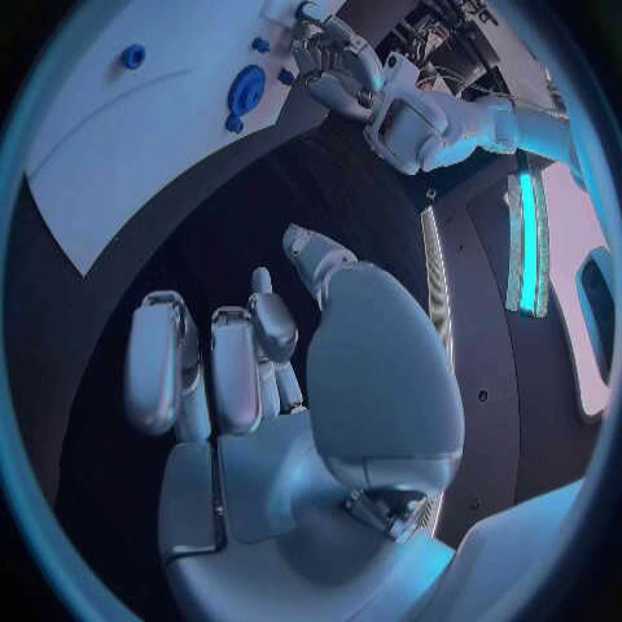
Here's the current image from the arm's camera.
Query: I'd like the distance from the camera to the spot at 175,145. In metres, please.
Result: 0.128 m
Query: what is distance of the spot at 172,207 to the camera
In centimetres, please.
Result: 20.0 cm
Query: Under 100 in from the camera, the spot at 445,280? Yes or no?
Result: Yes
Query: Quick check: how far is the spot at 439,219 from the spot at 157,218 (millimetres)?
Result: 3005 mm
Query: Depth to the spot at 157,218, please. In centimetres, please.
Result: 17.8 cm
